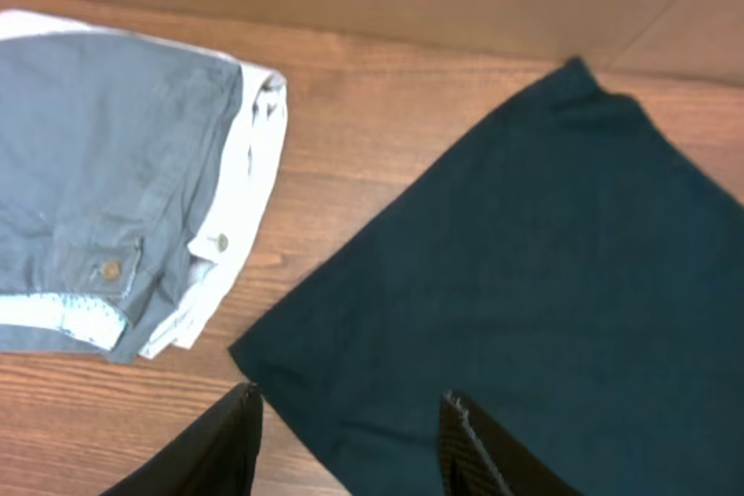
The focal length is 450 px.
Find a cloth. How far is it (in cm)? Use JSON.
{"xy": [70, 123], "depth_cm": 35.0}
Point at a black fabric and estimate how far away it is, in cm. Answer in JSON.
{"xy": [561, 284], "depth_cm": 43.7}
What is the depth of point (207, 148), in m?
0.36
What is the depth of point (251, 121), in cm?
40.7
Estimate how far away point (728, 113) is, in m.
0.48
